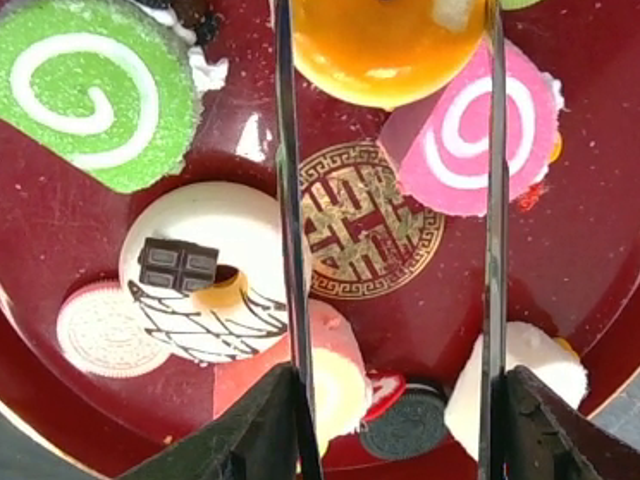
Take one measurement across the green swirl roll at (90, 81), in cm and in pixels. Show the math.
Actual size ~ 4.8 cm
Edges: (48, 149), (136, 9)
Size in pixels = sqrt((136 - 48)**2 + (149 - 9)**2) = 165 px
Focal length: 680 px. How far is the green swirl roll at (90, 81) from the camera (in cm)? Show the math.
Depth = focal length * actual size / size in pixels = 680 * 4.8 / 165 = 19.8 cm
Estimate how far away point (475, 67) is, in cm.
20.8
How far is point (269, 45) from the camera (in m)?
0.223
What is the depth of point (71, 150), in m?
0.195
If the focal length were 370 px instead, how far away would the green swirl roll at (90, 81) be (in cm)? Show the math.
Depth = focal length * actual size / size in pixels = 370 * 4.8 / 165 = 10.8 cm
